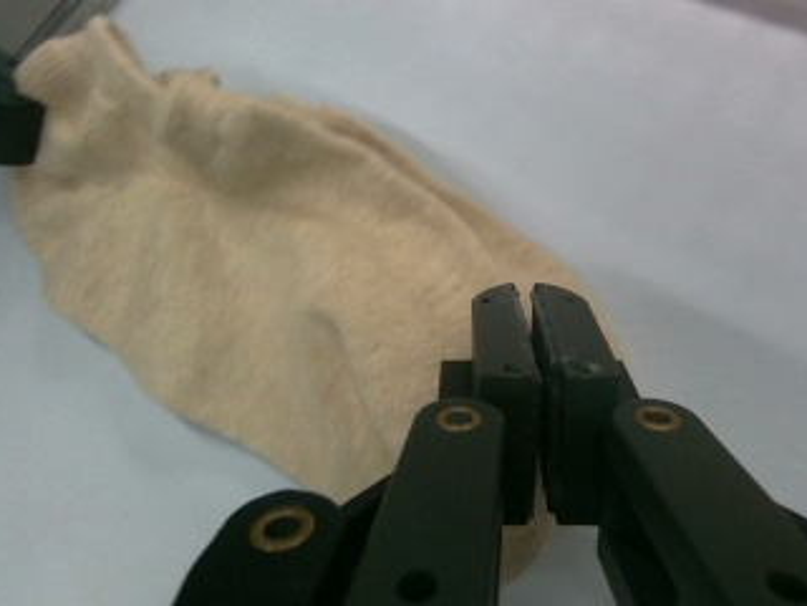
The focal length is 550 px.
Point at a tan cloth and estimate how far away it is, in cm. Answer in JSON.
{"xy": [261, 253], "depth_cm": 13.4}
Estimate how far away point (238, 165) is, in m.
0.133
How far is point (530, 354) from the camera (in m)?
0.080
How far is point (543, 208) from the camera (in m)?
0.142
